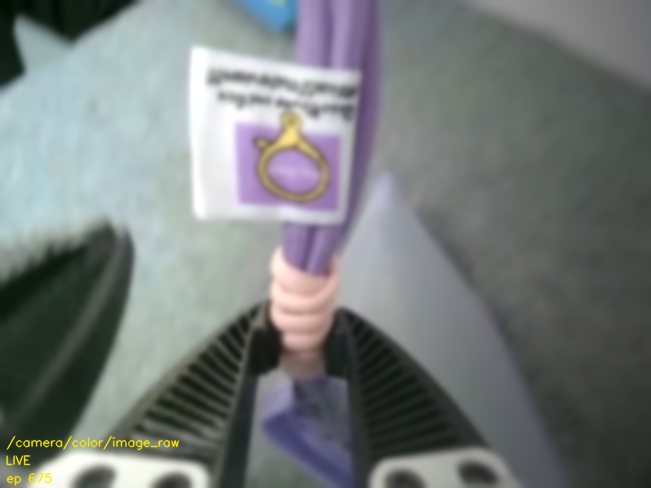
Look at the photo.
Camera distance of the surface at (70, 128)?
18.4 inches.
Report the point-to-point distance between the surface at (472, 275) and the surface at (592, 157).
6.0 inches.
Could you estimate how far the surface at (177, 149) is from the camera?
17.3 inches.
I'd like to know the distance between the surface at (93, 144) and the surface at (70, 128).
1.5 inches.
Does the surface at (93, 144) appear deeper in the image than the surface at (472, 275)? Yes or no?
Yes.
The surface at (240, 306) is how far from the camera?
14.2 inches.
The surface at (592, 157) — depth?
15.3 inches.
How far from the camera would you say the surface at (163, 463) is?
2.8 inches.
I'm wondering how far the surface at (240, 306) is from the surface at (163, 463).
11.5 inches.
